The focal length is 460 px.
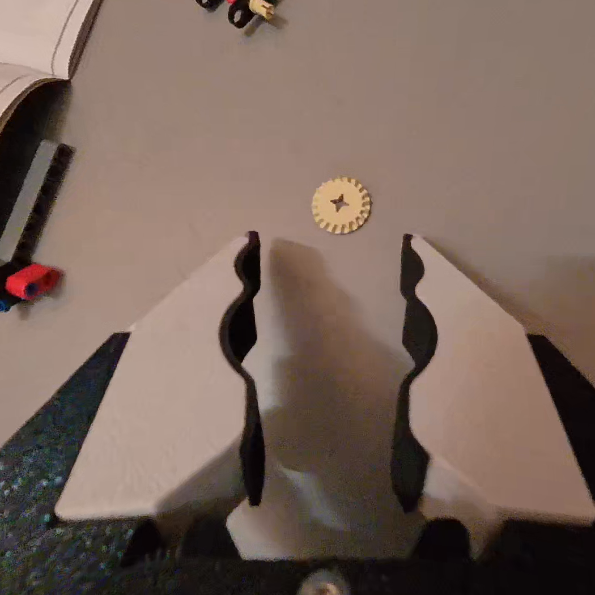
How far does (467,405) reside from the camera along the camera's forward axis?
3.03 inches

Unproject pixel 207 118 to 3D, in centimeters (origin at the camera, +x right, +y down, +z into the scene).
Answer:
(-3.4, -7.0, 17.8)

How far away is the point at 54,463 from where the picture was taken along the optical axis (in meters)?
0.072

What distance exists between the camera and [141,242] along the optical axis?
0.176 metres

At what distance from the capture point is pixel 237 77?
17.7cm

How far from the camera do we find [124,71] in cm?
18.9

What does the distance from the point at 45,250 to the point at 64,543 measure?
0.149 m

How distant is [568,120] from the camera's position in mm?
147

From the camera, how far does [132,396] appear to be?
0.082m

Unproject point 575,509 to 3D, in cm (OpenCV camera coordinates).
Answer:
(3.9, 2.9, 6.1)

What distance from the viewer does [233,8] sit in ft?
0.549

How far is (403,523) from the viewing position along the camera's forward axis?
0.142 m

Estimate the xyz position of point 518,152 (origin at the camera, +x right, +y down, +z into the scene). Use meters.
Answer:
(0.076, -0.050, 0.150)
